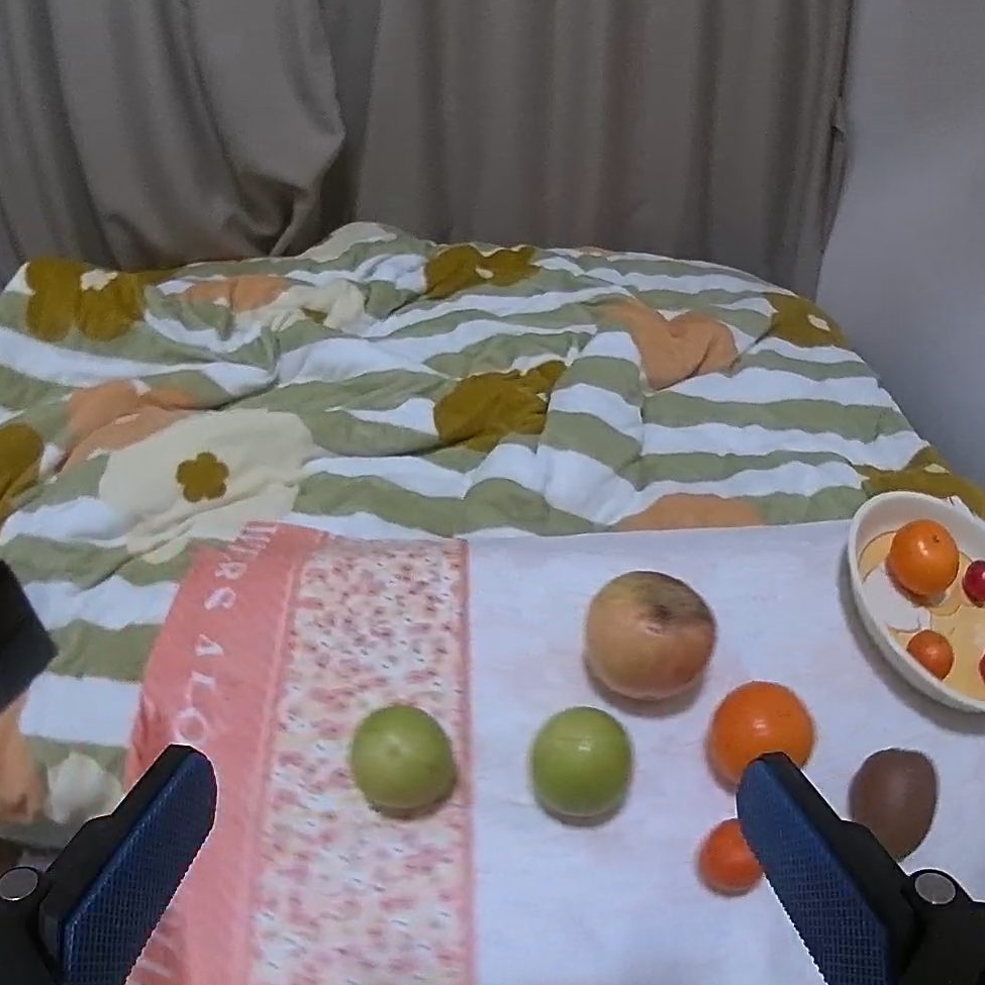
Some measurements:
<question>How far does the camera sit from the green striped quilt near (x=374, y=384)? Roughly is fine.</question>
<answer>83 cm.</answer>
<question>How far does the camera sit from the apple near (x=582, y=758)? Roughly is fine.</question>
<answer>28 cm.</answer>
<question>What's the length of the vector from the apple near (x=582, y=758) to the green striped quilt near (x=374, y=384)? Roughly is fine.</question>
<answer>69 cm.</answer>
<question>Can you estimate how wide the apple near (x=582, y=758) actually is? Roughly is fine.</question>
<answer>5 cm.</answer>
